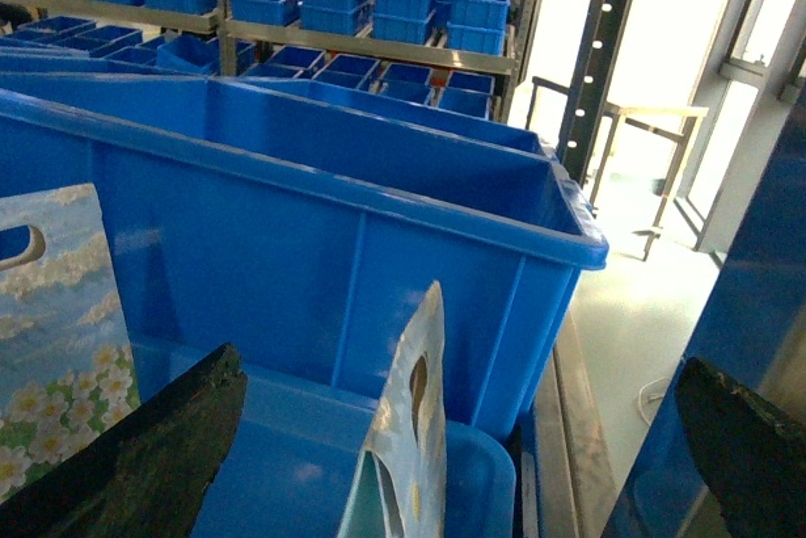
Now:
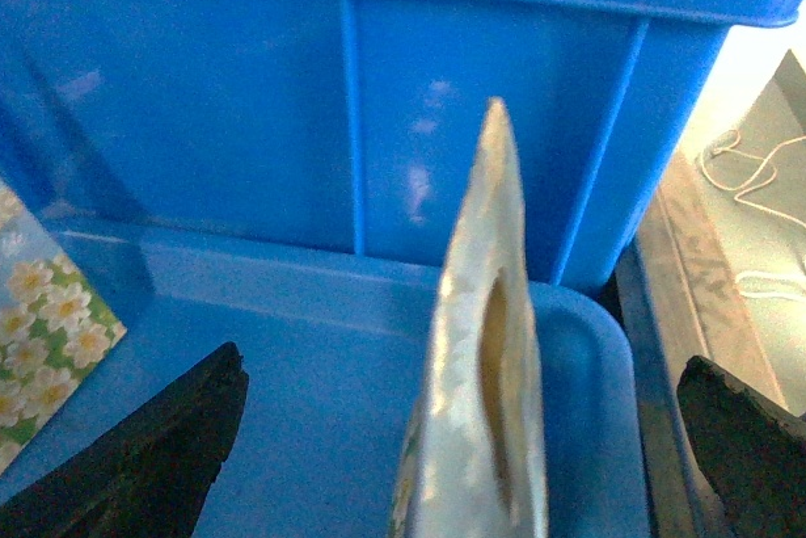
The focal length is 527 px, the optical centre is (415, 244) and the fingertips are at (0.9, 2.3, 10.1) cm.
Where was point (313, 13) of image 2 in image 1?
[341, 223]
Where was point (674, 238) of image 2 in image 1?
[562, 413]
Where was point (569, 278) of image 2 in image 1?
[481, 423]
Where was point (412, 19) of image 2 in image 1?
[398, 236]
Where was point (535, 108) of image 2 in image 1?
[463, 300]
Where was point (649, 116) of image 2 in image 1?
[530, 313]
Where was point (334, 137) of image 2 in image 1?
[335, 303]
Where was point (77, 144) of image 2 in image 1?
[156, 277]
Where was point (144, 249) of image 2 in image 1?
[173, 359]
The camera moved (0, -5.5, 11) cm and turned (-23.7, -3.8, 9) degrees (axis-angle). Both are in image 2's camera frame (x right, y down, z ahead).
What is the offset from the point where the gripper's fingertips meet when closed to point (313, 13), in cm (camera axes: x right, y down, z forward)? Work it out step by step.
Same point in image 1: (341, 223)
Lens distortion: small
With the camera's turn undone = (341, 223) rotated by (23.7, 3.8, -9) degrees = (350, 0)
Disparity in x = 350 - 313 = 37 px
Pixels from centre = 350 - 415 = -65 px
Depth = (focal length * move right - pixels from centre * move ahead) / disparity = (527 * 0 - (-65) * 11) / 37 = (0 - (-715)) / 37 = 715 / 37 = 19.3 cm
Right of the camera = (x - centre x) * depth / focal length = (313 - 415) * 19.3 / 527 = -3.7 cm
Down from the camera = (y - centre y) * depth / focal length = (13 - 244) * 19.3 / 527 = -8.5 cm
From the fingertips = (right, down, depth) - fingertips = (-3.7, -8.5, 19.3) - (0.9, 2.3, 10.1) = (-4.6, -10.8, 9.2) cm
Between the fingers? no
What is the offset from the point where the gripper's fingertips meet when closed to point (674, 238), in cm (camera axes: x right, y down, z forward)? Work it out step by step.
Same point in image 1: (562, 413)
Lens distortion: small
With the camera's turn undone = (562, 413) rotated by (23.7, 3.8, -9) degrees = (602, 164)
Disparity in y = 164 - 238 = -74 px
Pixels from centre = 164 - 244 = -80 px
Depth = (focal length * move down - pixels from centre * move ahead) / disparity = (527 * (-5.5) - (-80) * 11) / (-74) = (-2898.5 - (-880)) / (-74) = -2018.5 / (-74) = 27.3 cm
Right of the camera = (x - centre x) * depth / focal length = (674 - 415) * 27.3 / 527 = 13.4 cm
Down from the camera = (y - centre y) * depth / focal length = (238 - 244) * 27.3 / 527 = -0.3 cm
From the fingertips = (right, down, depth) - fingertips = (13.4, -0.3, 27.3) - (0.9, 2.3, 10.1) = (12.5, -2.6, 17.2) cm
Between the fingers? no
